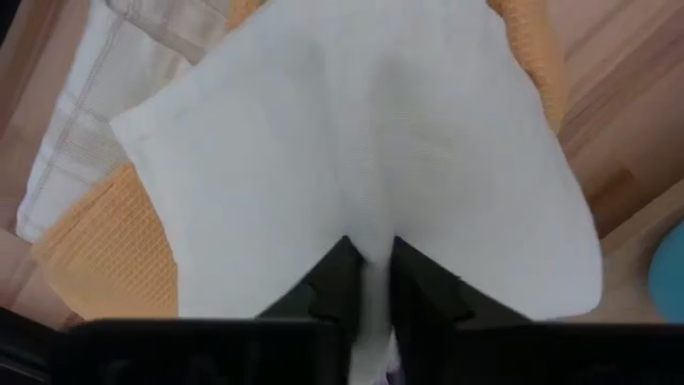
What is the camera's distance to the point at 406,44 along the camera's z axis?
0.115 m

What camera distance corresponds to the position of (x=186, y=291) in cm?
15.4

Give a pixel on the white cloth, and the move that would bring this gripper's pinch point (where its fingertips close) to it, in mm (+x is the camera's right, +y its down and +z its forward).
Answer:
(353, 160), offset (-7, -30, -1)

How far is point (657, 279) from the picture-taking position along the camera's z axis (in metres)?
0.175

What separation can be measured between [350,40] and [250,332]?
0.337ft

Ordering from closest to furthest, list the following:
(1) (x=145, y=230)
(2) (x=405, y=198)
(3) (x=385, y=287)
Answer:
(3) (x=385, y=287) < (2) (x=405, y=198) < (1) (x=145, y=230)

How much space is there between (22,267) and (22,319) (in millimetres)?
43

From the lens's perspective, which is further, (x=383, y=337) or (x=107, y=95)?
(x=107, y=95)

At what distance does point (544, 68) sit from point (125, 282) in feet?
0.760

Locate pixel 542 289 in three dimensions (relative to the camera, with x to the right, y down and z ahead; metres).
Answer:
(0.080, 0.038, 0.138)

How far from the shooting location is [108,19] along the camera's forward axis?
5.49 inches

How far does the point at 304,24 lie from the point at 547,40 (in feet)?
0.326

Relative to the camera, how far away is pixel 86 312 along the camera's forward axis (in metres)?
0.211

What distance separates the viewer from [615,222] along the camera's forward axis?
9.01 inches

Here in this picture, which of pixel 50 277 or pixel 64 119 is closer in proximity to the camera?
pixel 64 119

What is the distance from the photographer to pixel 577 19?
174 mm

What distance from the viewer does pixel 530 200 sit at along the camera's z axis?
0.134 meters

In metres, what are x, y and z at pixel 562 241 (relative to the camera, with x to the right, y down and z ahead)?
(0.088, 0.018, 0.138)
